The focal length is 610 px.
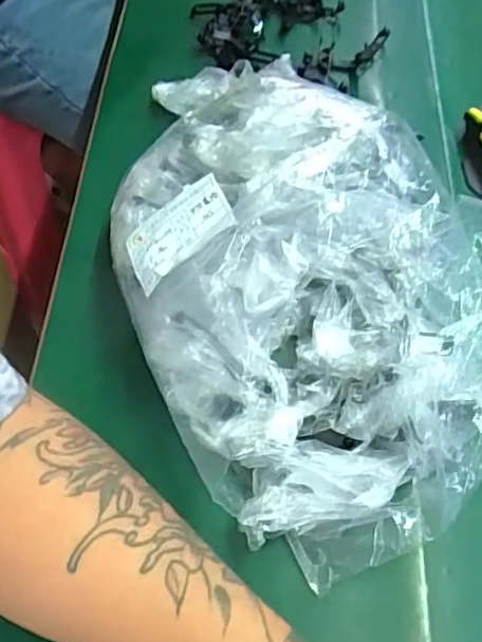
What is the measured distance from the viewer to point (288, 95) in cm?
40.0

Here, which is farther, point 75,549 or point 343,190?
point 343,190

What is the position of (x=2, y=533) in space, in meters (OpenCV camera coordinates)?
(-0.111, 0.100, 0.285)

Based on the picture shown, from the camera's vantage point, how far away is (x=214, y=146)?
15.68 inches

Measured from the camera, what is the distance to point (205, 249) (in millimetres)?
353

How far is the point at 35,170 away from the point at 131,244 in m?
0.734

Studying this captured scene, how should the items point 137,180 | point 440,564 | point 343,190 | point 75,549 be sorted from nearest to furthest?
point 75,549 → point 440,564 → point 343,190 → point 137,180

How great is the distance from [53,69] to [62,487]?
0.622m

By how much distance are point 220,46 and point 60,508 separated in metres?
0.451

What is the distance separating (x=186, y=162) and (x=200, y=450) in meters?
0.191

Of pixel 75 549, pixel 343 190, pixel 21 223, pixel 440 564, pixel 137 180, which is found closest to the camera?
pixel 75 549

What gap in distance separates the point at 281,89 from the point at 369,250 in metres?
0.118

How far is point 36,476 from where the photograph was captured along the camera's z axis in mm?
293

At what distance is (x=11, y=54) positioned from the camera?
777 mm

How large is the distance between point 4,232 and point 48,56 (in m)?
0.455

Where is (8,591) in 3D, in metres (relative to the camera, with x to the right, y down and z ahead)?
(-0.114, 0.134, 0.298)

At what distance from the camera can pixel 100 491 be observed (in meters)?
0.299

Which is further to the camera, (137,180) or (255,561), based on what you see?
(137,180)

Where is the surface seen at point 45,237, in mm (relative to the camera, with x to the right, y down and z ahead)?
(-354, -151, 1154)

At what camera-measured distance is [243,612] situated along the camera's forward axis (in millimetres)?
274

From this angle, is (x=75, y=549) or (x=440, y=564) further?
(x=440, y=564)

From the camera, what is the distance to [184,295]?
36.6cm

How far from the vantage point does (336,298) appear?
365mm
